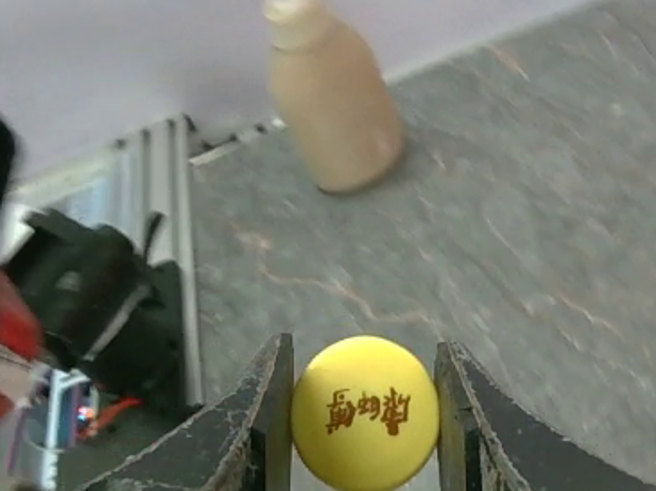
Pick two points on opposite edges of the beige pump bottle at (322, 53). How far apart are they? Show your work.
True span ≈ 7.5 cm
Edge pixels: (270, 80), (359, 35)
Apparent span = √((359 − 270)² + (80 − 35)²) = 100 px
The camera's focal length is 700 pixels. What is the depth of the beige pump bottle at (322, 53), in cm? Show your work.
Depth = focal length × true span ÷ apparent span = 700 × 7.5 ÷ 100 = 52.5 cm
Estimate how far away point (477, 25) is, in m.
0.722
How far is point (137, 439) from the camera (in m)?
0.494
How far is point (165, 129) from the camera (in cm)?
73.6
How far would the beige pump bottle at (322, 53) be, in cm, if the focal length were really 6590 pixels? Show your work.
Depth = focal length × true span ÷ apparent span = 6590 × 7.5 ÷ 100 = 494.2 cm
